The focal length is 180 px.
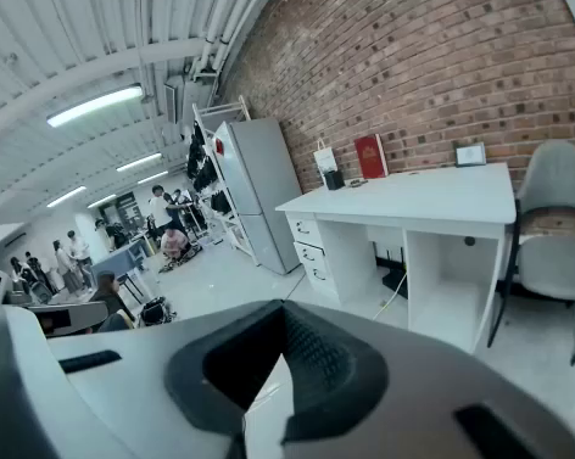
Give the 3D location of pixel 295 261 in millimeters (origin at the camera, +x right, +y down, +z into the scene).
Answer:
(80, 320, 1847)

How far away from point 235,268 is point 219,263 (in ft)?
1.555

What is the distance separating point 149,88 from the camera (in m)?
1.872

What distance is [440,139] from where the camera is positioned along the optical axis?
737 mm

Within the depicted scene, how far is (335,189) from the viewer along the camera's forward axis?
3.765 feet

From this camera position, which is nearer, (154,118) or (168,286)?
(168,286)

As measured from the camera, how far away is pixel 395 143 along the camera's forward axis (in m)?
0.950

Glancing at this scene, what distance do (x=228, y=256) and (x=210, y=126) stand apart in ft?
6.248

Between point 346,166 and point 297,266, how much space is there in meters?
1.086

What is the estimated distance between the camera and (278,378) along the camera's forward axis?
0.908m

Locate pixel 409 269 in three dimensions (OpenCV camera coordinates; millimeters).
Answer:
(475, 162, 643)

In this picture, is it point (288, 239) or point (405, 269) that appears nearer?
point (405, 269)

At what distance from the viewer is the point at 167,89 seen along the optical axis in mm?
1850

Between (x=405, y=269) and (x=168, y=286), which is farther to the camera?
(x=168, y=286)

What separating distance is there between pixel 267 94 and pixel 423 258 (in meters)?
1.941

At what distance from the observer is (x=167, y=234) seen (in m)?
3.372

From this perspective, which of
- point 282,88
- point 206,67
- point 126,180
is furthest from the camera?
point 126,180

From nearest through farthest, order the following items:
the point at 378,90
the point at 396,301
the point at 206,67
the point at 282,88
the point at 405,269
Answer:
the point at 378,90
the point at 396,301
the point at 405,269
the point at 282,88
the point at 206,67

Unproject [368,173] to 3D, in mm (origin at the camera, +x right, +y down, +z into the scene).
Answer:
(528, -357, 1106)

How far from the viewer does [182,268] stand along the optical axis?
119.08 inches

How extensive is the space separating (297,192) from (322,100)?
0.874 metres

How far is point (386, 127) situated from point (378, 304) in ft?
3.646

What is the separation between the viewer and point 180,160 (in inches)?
177.14
